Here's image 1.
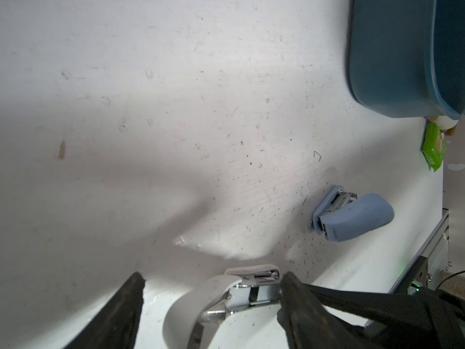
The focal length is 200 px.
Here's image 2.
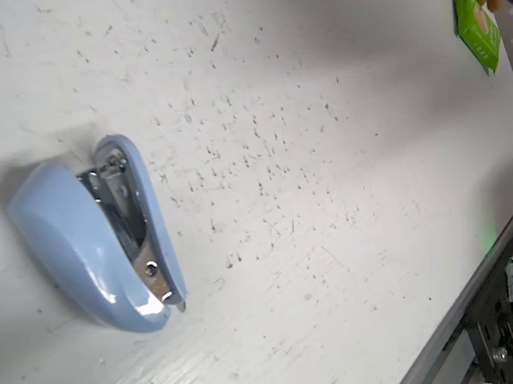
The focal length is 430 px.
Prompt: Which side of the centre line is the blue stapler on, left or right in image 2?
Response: left

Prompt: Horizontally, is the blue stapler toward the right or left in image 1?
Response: right

